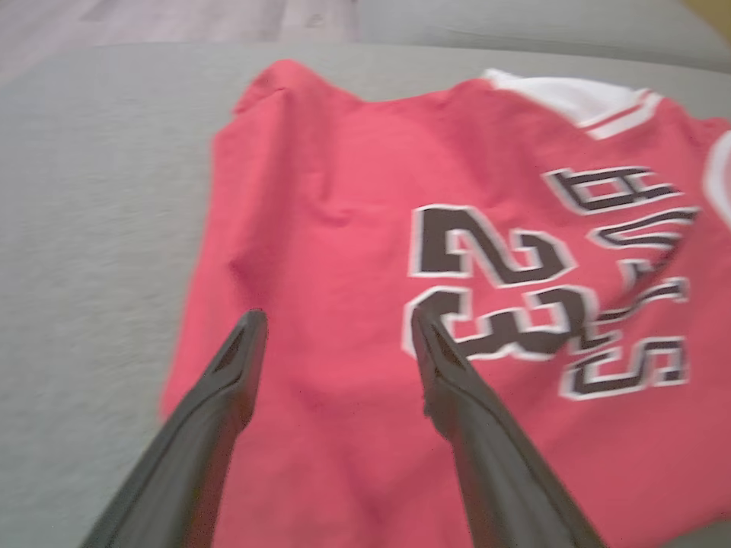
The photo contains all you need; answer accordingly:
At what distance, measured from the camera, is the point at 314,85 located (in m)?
0.25

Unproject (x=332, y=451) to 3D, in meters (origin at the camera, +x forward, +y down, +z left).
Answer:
(0.144, 0.070, 0.013)

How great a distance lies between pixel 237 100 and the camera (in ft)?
0.88

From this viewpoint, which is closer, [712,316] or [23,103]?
[712,316]

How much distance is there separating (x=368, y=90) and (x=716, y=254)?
23.8 cm

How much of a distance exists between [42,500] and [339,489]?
11.2 centimetres

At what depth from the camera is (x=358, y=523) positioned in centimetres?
13.3

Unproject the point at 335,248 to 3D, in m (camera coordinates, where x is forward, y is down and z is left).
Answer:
(0.192, -0.013, 0.016)

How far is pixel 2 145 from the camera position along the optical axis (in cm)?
23.6

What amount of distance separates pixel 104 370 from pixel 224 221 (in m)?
0.09

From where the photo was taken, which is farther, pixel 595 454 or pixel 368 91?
pixel 368 91

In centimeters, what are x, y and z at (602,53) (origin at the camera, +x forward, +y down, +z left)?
(55.5, -31.5, -33.7)

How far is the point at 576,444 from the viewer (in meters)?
0.15

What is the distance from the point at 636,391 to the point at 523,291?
6.4 centimetres

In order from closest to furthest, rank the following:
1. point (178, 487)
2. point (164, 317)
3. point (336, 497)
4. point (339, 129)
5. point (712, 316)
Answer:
1. point (178, 487)
2. point (336, 497)
3. point (164, 317)
4. point (712, 316)
5. point (339, 129)

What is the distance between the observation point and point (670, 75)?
332mm

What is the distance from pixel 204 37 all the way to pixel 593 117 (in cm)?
131.5

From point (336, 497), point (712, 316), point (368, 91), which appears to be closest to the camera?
point (336, 497)

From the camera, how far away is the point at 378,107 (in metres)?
0.27

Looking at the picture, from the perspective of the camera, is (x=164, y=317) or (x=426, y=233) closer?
(x=164, y=317)

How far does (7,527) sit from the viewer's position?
11.6cm

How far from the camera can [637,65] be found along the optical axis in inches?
13.52

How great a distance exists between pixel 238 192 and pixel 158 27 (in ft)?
4.70
